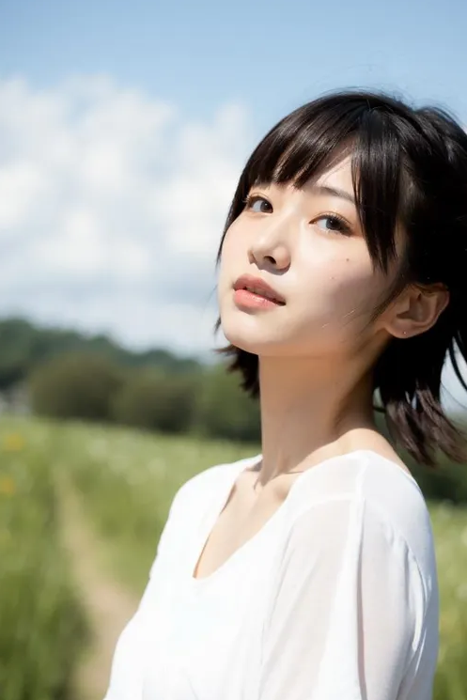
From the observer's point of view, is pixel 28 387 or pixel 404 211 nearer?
pixel 404 211

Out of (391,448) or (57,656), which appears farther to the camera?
(57,656)

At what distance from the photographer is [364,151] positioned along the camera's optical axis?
4.88 ft

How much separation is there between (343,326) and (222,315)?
177 millimetres

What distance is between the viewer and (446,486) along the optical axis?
17152 millimetres

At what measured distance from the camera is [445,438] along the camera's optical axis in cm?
176

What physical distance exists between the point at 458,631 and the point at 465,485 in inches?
427

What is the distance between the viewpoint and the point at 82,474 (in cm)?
1126

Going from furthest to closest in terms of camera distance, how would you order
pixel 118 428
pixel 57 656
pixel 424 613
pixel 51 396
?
pixel 51 396, pixel 118 428, pixel 57 656, pixel 424 613

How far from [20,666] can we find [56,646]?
468 millimetres

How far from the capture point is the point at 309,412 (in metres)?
1.54

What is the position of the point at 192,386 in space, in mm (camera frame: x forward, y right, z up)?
(32894, -1331, -1190)

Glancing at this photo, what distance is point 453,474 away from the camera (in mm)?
15717

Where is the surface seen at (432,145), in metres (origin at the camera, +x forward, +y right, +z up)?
(1.55, 0.30, 0.31)

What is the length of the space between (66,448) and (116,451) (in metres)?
0.95

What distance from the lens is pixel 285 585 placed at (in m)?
1.22

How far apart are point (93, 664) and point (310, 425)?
13.1 feet

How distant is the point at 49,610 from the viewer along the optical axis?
185 inches

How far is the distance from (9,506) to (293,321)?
6.05 metres

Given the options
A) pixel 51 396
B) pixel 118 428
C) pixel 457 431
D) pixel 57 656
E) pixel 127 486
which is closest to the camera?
pixel 457 431

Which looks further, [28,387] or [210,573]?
[28,387]

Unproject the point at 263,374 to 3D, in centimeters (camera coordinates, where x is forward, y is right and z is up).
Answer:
(157, 5, -4)

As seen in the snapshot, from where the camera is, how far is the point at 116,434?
18372 millimetres
